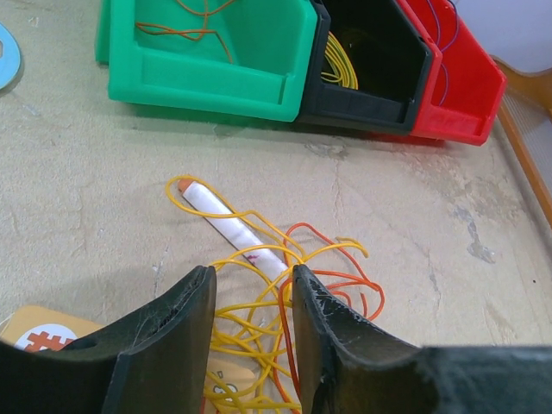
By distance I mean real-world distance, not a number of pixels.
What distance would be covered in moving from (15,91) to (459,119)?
0.353 metres

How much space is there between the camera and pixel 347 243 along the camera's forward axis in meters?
0.251

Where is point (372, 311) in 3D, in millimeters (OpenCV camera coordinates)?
(61, 66, 235)

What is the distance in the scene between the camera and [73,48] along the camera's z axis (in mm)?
231

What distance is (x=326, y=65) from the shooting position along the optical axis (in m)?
0.364

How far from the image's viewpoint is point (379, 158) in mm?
331

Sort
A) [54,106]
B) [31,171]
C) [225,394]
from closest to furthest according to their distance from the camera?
[225,394], [31,171], [54,106]

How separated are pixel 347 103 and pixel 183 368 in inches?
9.13

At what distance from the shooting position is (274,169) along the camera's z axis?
0.260m

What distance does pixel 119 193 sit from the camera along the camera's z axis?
195mm

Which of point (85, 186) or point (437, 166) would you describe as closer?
point (85, 186)

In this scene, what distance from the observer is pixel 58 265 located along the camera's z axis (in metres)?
0.163

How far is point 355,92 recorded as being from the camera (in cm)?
27.6

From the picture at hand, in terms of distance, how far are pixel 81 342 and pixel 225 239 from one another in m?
0.140

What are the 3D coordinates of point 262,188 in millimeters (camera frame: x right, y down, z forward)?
(-9, -12, 245)

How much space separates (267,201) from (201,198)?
4.9 cm

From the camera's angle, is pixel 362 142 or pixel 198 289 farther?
pixel 362 142
